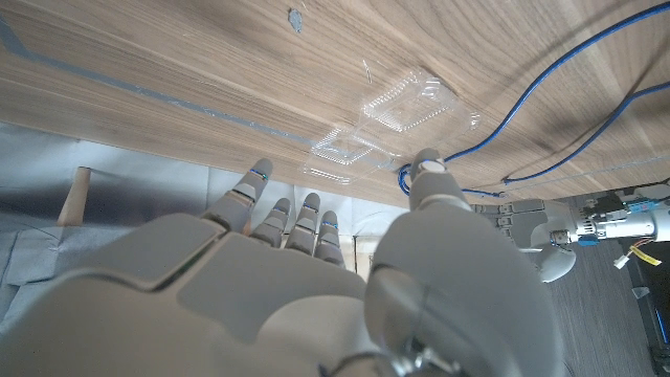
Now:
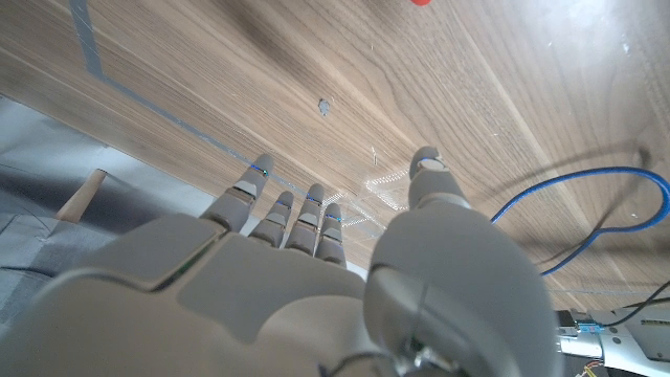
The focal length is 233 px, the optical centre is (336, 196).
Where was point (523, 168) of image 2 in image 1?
[547, 37]
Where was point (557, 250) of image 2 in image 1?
[579, 132]
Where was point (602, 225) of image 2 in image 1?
[636, 89]
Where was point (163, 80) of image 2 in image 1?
[98, 37]
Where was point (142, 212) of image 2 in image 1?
[142, 198]
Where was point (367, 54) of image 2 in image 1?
out of view
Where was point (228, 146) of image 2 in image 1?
[202, 104]
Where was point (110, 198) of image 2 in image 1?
[104, 193]
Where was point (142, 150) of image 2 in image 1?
[116, 134]
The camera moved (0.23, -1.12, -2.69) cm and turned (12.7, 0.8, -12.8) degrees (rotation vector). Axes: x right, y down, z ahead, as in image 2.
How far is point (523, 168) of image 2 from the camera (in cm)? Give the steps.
Match in image 1: (547, 37)
Lens distortion: small, but non-square pixels can throw off triangulation
Estimated depth ≈ 30.3 cm
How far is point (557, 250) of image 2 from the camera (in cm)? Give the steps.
Match in image 1: (579, 132)
Lens distortion: small
With the camera's turn undone = (579, 132) rotated by (-12.7, -0.8, 12.8) degrees = (572, 238)
Parallax in x = 572 - 557 = 15 px
Pixels from centre = 572 - 336 = 236 px
Depth = (focal length * move right - pixels from centre * move ahead) / parallax = (233 * 0.23 - 236 * (-2.69)) / 15 = (53.59 - (-634.84)) / 15 = 688.43 / 15 = 45.9 cm
